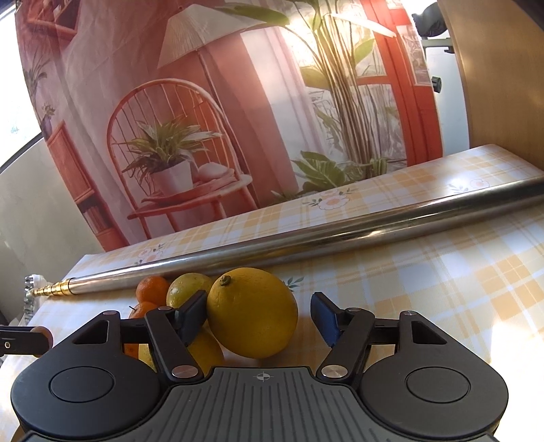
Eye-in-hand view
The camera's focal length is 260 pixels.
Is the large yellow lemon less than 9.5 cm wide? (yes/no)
yes
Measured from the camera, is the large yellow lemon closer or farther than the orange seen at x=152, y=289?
closer
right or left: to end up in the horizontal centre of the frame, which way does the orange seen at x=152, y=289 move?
right
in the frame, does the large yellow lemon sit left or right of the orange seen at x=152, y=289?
right
